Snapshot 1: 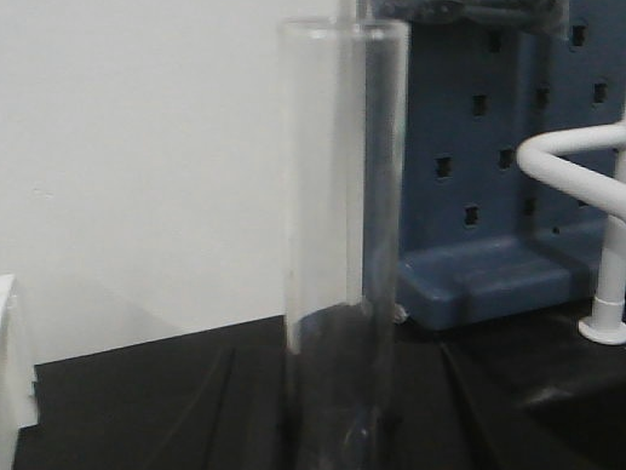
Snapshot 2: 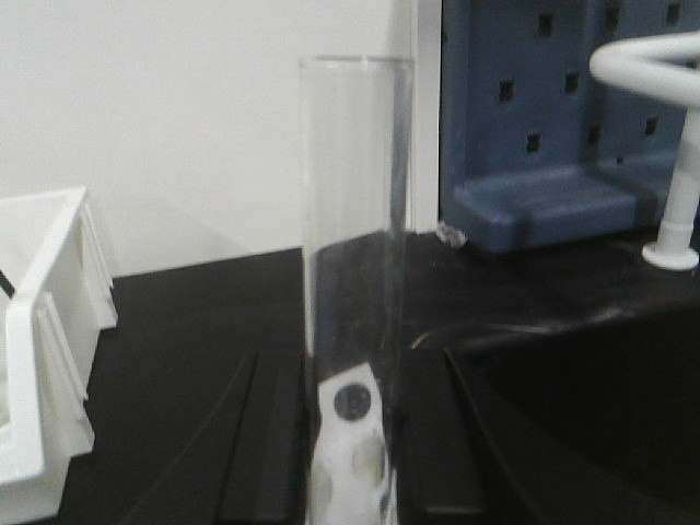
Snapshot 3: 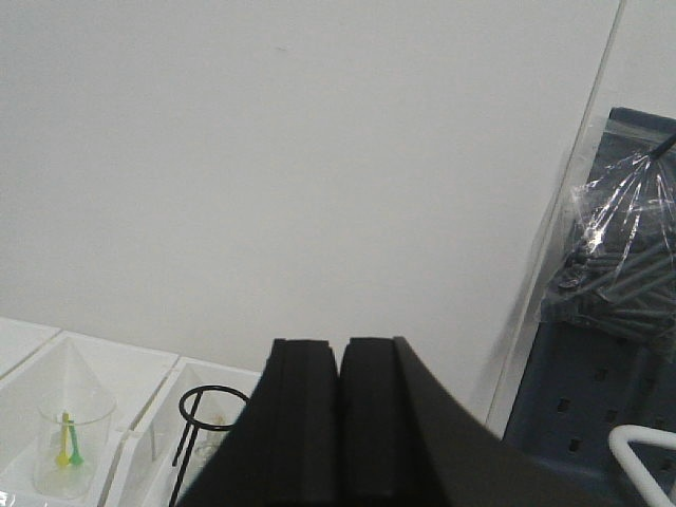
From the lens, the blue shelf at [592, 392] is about 73 cm away.
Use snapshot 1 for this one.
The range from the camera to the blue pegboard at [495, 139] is 58 cm.
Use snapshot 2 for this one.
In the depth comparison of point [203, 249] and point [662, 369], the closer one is point [662, 369].
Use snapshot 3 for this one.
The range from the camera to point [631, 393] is 73 cm.
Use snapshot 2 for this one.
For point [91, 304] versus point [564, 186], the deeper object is point [564, 186].
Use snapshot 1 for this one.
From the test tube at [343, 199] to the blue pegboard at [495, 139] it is 53 cm.
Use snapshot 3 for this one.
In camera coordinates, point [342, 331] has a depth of 75 cm.
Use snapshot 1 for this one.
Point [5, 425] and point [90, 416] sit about 8 cm from each other.
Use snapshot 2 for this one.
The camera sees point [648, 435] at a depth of 47 cm.
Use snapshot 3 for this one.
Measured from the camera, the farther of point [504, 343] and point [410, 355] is point [504, 343].
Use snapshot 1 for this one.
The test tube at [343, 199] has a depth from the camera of 9 cm.
